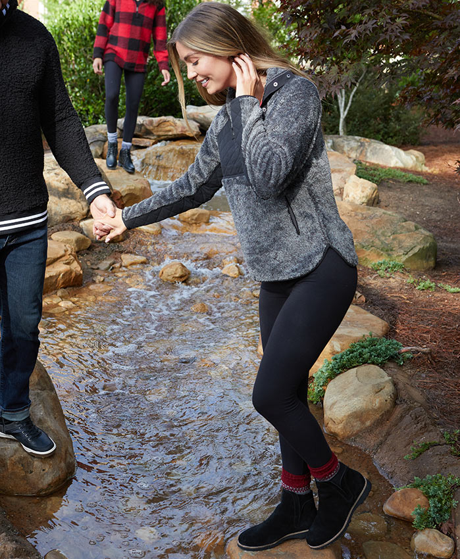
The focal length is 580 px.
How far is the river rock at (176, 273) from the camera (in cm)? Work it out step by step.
Edges: (159, 272), (190, 272)
Physical span ≈ 31.2 cm
Span in the image = 190 − 159 = 31 px
Depth = focal length × physical span / span in the image = 580 × 31.2 / 31 = 583.7 cm
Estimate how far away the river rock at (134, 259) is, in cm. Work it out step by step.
Edges: (121, 260), (147, 260)
Physical span ≈ 27.7 cm
Span in the image = 147 − 121 = 26 px
Depth = focal length × physical span / span in the image = 580 × 27.7 / 26 = 617.9 cm
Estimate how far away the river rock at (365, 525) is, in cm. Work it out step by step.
Edges: (349, 524), (387, 530)
Physical span ≈ 18.0 cm
Span in the image = √((387 − 349)² + (530 − 524)²) = 38 px
Depth = focal length × physical span / span in the image = 580 × 18.0 / 38 = 274.7 cm
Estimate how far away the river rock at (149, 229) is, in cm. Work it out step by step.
Edges: (139, 230), (160, 225)
Physical span ≈ 25.0 cm
Span in the image = √((160 − 139)² + (230 − 225)²) = 22 px
Depth = focal length × physical span / span in the image = 580 × 25.0 / 22 = 659.1 cm
